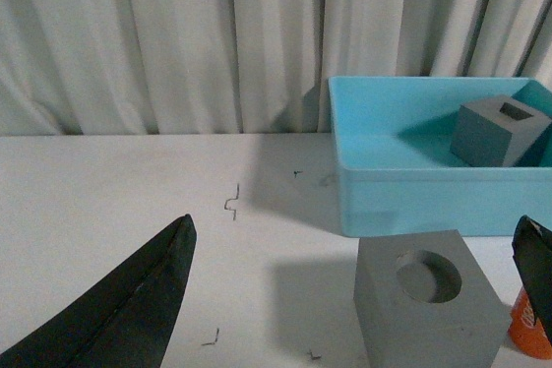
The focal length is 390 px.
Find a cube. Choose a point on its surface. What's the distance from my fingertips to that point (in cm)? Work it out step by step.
Where the fingertips would meet: pixel (345, 220), depth ≈ 10.2 cm
Cube: pixel (430, 311), depth ≈ 27.6 cm
Forward = object depth − fingertip depth = 27.6 − 10.2 = 17.4 cm
Right of the fingertips ≈ 7.6 cm
Down from the fingertips ≈ 10.1 cm
Distance = √(forward² + right² + down²) = √(17.4² + 7.6² + 10.1²) = 21.5 cm
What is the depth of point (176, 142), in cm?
61.7
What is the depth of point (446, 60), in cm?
58.3
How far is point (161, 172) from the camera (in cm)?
54.9
